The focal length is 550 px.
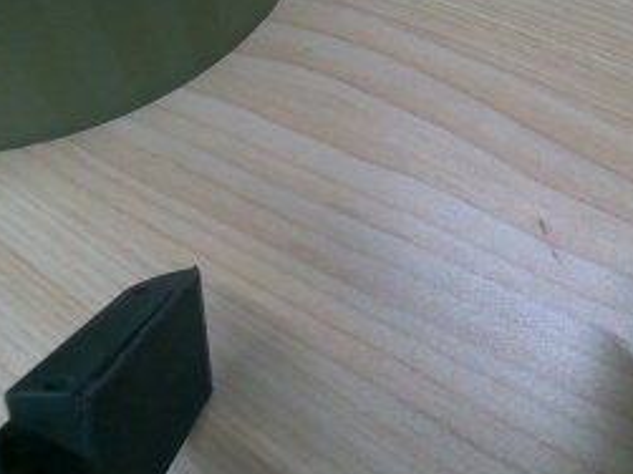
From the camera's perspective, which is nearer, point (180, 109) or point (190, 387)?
point (190, 387)

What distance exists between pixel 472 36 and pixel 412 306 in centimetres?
8.1

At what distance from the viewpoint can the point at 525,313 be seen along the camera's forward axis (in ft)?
0.341

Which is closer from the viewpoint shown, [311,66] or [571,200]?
[571,200]

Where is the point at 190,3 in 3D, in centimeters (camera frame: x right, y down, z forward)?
(-2.8, -5.3, 13.1)

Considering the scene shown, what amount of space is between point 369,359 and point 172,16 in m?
0.089

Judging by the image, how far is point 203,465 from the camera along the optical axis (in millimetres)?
97

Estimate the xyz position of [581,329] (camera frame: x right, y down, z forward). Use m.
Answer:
(0.052, 0.018, 0.101)

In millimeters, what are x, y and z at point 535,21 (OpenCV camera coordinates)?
(60, -59, 146)

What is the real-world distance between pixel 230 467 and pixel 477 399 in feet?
0.149

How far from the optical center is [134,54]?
131 millimetres

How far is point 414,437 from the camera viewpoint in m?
0.095

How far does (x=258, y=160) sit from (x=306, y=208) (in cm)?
1.8

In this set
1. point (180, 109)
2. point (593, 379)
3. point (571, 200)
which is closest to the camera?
point (593, 379)

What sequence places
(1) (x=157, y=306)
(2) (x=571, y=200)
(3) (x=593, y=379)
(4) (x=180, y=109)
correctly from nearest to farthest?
(1) (x=157, y=306) → (3) (x=593, y=379) → (2) (x=571, y=200) → (4) (x=180, y=109)

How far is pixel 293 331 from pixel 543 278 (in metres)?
0.052

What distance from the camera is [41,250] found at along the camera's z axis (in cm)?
12.3

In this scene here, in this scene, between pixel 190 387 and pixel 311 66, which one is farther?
pixel 311 66

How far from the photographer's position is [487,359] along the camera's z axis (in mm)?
100

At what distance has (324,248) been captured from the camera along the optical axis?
116mm

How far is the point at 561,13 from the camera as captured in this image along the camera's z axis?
14.6 cm

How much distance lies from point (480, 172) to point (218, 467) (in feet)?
0.267

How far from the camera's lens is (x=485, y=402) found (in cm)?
9.6
